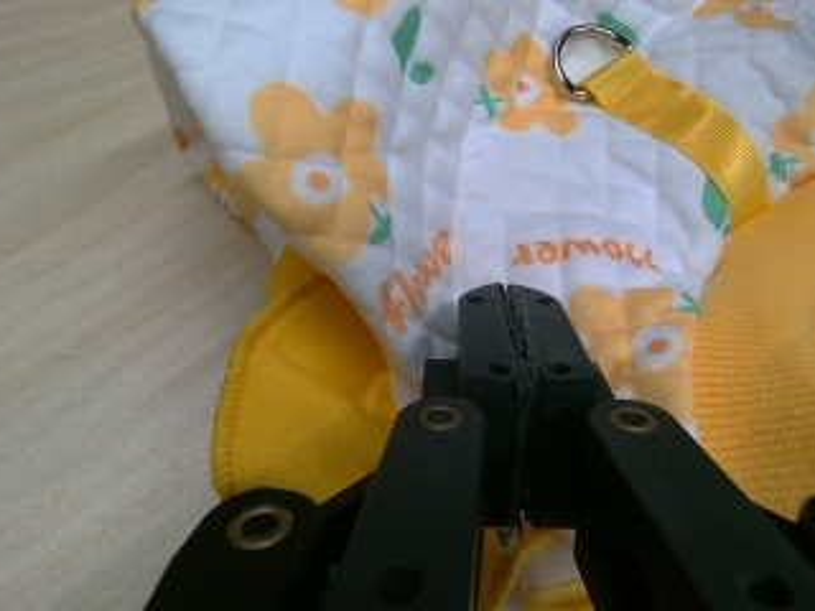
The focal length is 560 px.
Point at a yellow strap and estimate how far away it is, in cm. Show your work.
Pixel: (640, 95)
Edges: (612, 61), (765, 203)
Apparent span = √((765 − 612)² + (203 − 61)²) = 209 px
Real span ≈ 5.0 cm
Distance = focal length × real span ÷ apparent span = 560 × 5.0 ÷ 209 = 13.4 cm
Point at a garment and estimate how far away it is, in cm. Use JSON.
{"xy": [380, 131], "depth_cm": 10.0}
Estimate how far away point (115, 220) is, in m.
0.126
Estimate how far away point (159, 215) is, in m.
0.129
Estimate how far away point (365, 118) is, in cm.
9.8
